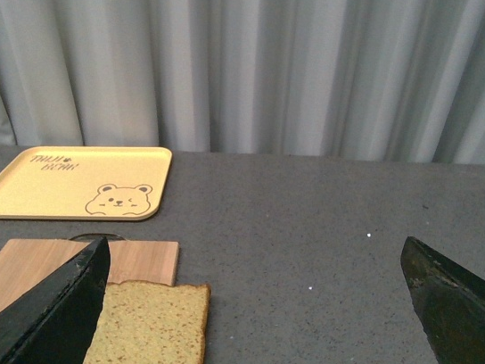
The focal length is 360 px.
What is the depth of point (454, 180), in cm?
65.8
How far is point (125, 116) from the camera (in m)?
0.70
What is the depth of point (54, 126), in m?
0.72
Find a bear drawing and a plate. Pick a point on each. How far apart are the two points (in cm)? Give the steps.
Bear drawing: at (114, 201), depth ≈ 59.1 cm
Plate: at (53, 183), depth ≈ 63.9 cm
Gap across the image ≈ 12.9 cm
Depth gap = 63.9 − 59.1 = 4.8 cm
Straight-line distance = √(gap across the image² + depth gap²) = √(12.9² + 4.8²) = 13.8 cm
